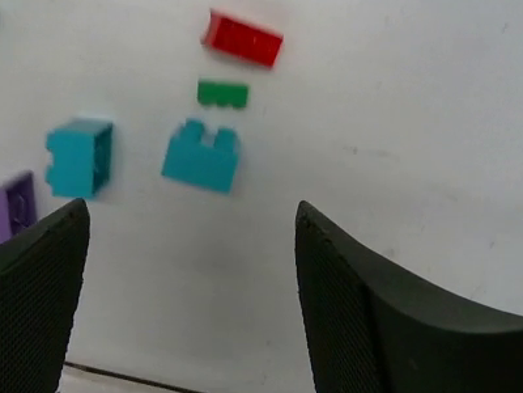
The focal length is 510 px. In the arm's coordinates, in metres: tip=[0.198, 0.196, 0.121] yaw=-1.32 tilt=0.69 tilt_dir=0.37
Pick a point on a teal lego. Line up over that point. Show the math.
Teal lego: at (202, 163)
Going straight down, the gripper lands at: (215, 159)
Error right in the picture ≈ -0.007 m
Error up in the picture ≈ -0.002 m
Picture right, in the arm's axes = (cos(yaw), sin(yaw)) = (cos(-1.32), sin(-1.32)) = (0.248, -0.969)
Picture up, in the arm's axes = (-sin(yaw), cos(yaw)) = (0.969, 0.248)
Move = error right · picture right + error up · picture up = -0.007 · (0.248, -0.969) + (-0.002) · (0.969, 0.248) = (-0.004, 0.006) m
New position = tip + move = (0.198, 0.196) + (-0.004, 0.006) = (0.194, 0.202) m
Length of the move = √((-0.004)² + 0.006²) = 0.007 m
Lined up to begin with (within 0.02 m)? 0.007 < 0.02, so yes
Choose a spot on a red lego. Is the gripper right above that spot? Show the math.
Red lego: at (239, 38)
Going straight down, the gripper lands at: (215, 159)
Error right in the picture ≈ 0.009 m
Error up in the picture ≈ 0.051 m
Picture right, in the arm's axes = (cos(yaw), sin(yaw)) = (cos(-1.32), sin(-1.32)) = (0.248, -0.969)
Picture up, in the arm's axes = (-sin(yaw), cos(yaw)) = (0.969, 0.248)
Move = error right · picture right + error up · picture up = 0.009 · (0.248, -0.969) + 0.051 · (0.969, 0.248) = (0.052, 0.004) m
New position = tip + move = (0.198, 0.196) + (0.052, 0.004) = (0.250, 0.200) m
Length of the move = √(0.052² + 0.004²) = 0.052 m
Lined up (within 0.02 m)? 0.052 ≥ 0.02, so no
